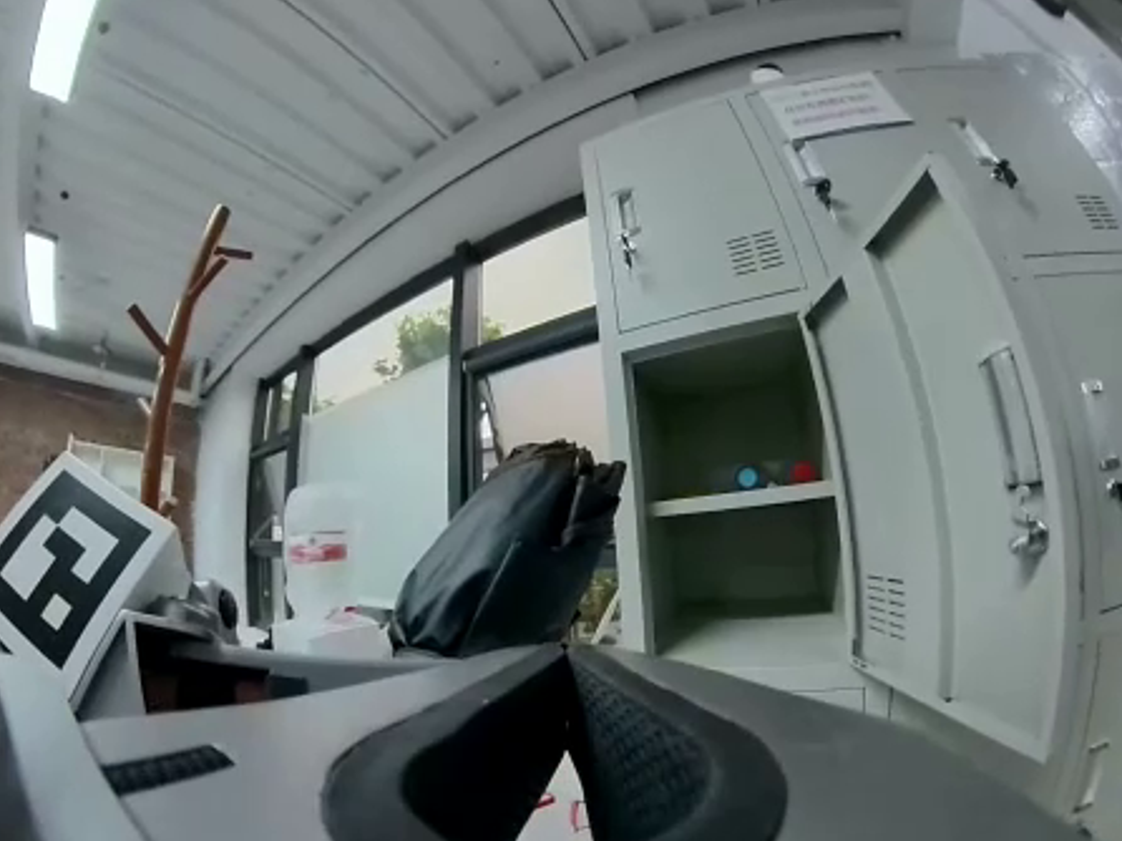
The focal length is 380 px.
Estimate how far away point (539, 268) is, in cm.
163.0
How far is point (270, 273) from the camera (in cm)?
205.1
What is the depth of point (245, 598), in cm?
253.0
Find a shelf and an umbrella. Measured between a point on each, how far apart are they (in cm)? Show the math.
Shelf: at (730, 499), depth: about 48.0 cm
Umbrella: at (499, 547), depth: about 15.2 cm
Gap in the image plane: about 24.6 cm
Depth gap = 48.0 - 15.2 = 32.8 cm
Distance = sqrt(gap in the image plane^2 + depth gap^2) = sqrt(24.6^2 + 32.8^2) = 41.0 cm
